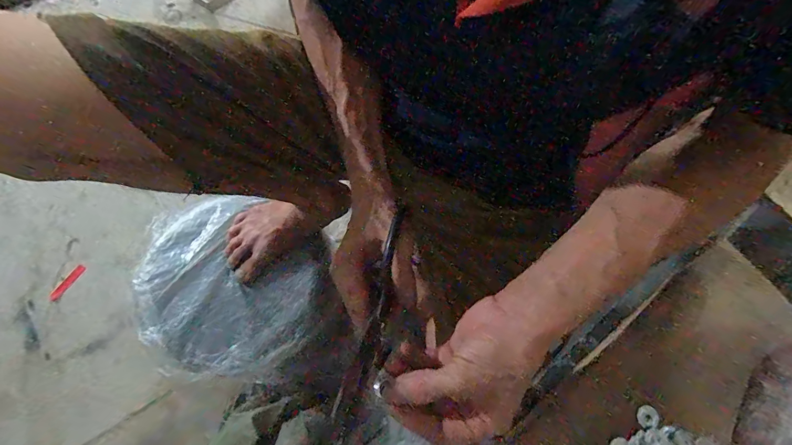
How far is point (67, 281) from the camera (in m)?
0.942
